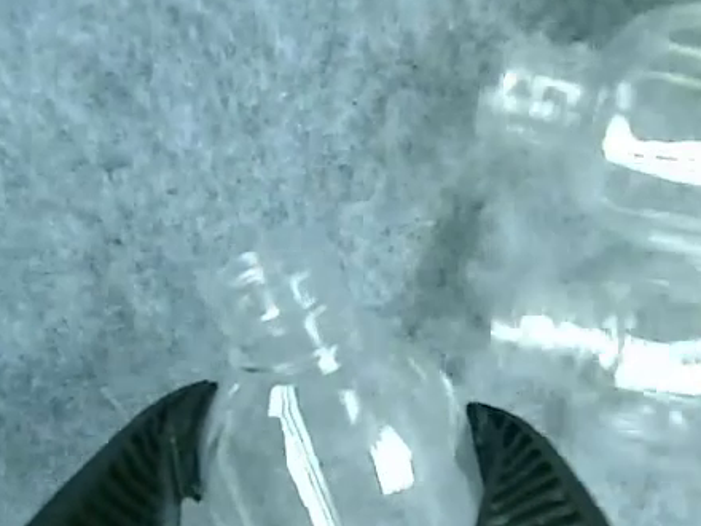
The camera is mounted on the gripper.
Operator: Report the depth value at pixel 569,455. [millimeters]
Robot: 162 mm
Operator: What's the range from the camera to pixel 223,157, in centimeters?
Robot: 13.9 cm
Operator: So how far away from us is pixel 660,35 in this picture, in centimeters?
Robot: 13.7 cm
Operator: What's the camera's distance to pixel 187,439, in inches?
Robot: 4.2 in
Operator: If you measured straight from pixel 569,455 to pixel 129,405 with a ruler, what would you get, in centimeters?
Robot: 9.7 cm
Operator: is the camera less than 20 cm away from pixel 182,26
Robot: yes
